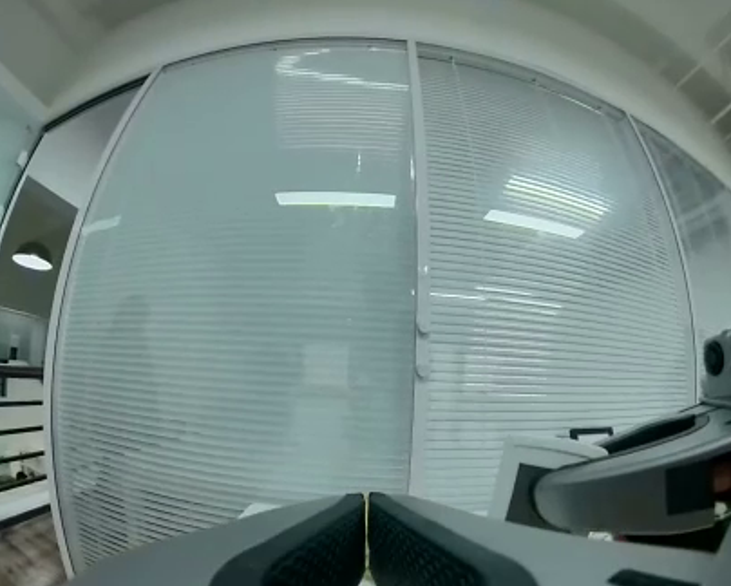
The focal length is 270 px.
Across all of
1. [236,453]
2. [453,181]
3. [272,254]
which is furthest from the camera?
[453,181]

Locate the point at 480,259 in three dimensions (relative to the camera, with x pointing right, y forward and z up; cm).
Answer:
(29.5, 69.0, 9.3)

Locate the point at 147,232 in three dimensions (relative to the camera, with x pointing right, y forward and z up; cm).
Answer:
(-63.4, 69.5, 20.8)

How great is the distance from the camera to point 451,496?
50.7 cm

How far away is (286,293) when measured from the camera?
2.103 ft

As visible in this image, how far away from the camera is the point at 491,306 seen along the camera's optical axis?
2.139 ft

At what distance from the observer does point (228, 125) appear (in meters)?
0.818

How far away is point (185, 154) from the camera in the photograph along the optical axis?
783mm

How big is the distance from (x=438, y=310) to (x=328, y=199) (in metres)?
0.401

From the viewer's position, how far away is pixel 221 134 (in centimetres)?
80.5

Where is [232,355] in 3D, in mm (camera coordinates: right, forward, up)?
(-315, 593, -138)

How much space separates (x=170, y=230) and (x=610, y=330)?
4.259 feet

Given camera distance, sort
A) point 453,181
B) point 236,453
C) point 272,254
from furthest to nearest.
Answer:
point 453,181, point 272,254, point 236,453

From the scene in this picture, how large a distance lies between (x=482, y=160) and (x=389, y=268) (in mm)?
480

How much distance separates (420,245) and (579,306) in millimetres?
486

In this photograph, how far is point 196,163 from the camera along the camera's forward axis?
0.768 metres

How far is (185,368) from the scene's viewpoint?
57.9 centimetres

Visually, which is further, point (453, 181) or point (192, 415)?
point (453, 181)

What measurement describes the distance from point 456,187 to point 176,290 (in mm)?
804

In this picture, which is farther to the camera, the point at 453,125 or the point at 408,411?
the point at 453,125

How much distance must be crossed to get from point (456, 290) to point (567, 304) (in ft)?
1.093

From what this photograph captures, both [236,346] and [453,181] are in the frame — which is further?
[453,181]

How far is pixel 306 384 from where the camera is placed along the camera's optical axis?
0.578 meters
